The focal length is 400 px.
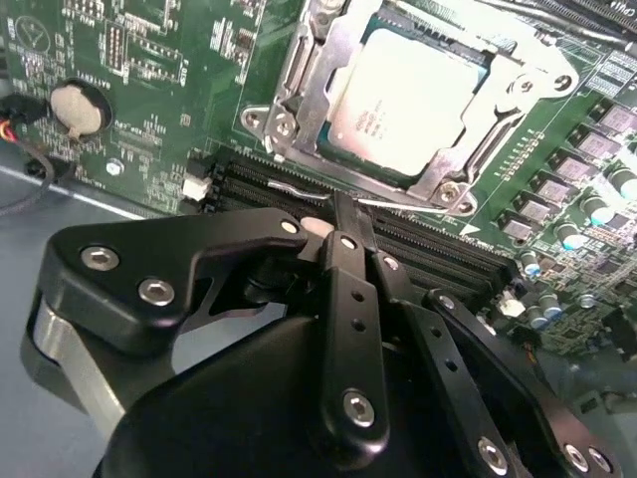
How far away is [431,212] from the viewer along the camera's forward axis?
170 mm

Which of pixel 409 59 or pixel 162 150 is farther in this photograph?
pixel 162 150

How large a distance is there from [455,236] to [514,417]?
0.098 metres

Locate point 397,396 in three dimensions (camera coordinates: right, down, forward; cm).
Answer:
(1.6, 3.2, 7.9)

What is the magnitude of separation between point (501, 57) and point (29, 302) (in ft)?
0.593

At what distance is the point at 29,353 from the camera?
0.077m

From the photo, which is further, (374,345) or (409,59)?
(409,59)

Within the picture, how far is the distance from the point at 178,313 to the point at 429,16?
0.373 ft

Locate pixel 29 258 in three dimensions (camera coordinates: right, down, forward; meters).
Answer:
(-0.111, 0.008, 0.150)

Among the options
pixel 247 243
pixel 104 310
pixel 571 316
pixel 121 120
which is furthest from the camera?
pixel 571 316

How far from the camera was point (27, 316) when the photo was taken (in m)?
0.135

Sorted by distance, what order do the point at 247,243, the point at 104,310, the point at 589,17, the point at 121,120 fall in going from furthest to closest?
the point at 121,120 > the point at 589,17 > the point at 247,243 > the point at 104,310

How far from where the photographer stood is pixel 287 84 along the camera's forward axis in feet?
0.453

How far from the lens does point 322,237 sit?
4.93 inches

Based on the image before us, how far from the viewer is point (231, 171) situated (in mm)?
164

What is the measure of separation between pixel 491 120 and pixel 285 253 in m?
0.088

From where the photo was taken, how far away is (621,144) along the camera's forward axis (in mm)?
143

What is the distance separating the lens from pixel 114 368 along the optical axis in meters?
0.065

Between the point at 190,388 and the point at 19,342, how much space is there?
104 mm

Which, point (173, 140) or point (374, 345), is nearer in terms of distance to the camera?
point (374, 345)

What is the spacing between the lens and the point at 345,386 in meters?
0.065

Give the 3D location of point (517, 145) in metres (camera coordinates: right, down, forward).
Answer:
(0.076, -0.034, 0.148)

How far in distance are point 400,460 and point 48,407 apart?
0.111 meters
